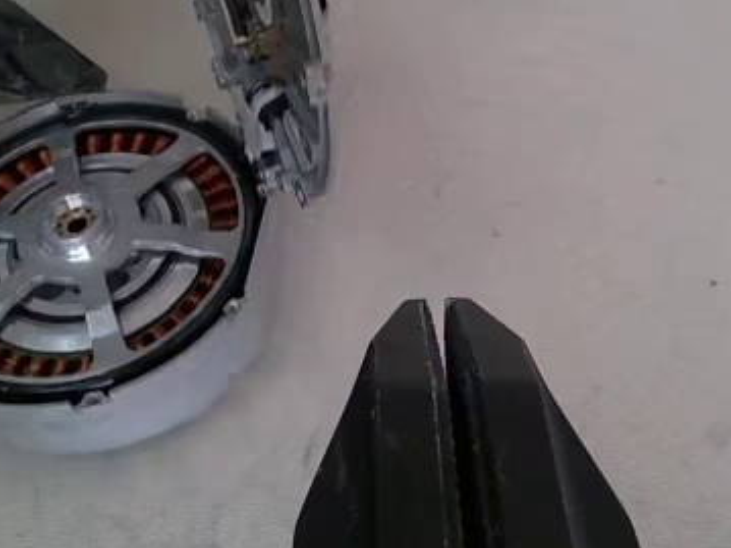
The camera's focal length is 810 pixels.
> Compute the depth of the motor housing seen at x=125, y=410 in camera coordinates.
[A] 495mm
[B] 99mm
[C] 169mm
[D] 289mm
C
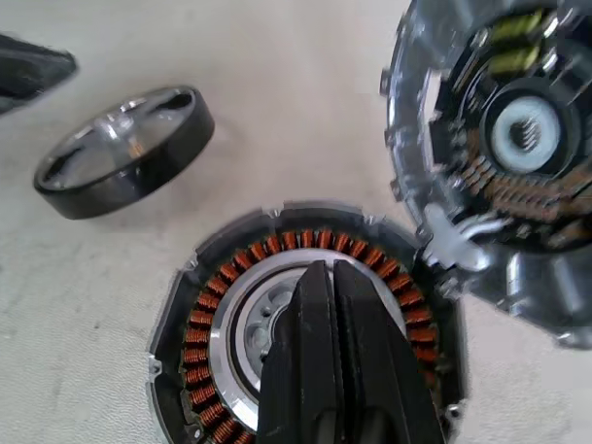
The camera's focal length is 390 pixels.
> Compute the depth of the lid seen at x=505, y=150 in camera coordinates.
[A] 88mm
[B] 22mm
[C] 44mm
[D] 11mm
A
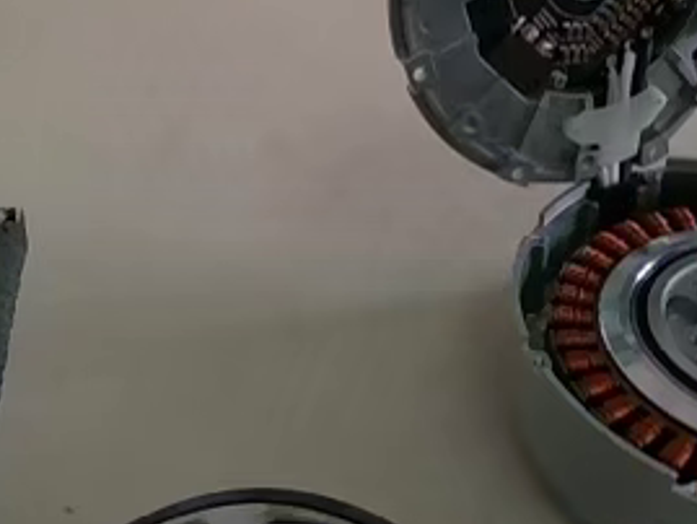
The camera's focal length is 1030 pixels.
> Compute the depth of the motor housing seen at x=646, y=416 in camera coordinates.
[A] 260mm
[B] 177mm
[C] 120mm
B
